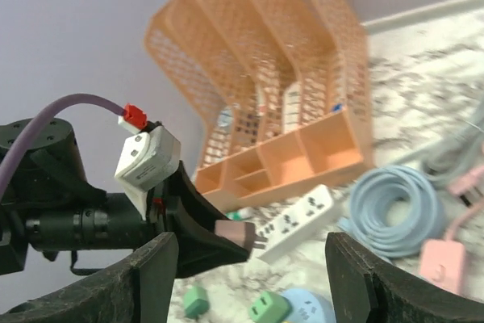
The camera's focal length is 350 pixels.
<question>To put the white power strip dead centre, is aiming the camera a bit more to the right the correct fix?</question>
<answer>Yes.</answer>
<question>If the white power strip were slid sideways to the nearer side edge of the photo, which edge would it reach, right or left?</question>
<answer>Right.</answer>
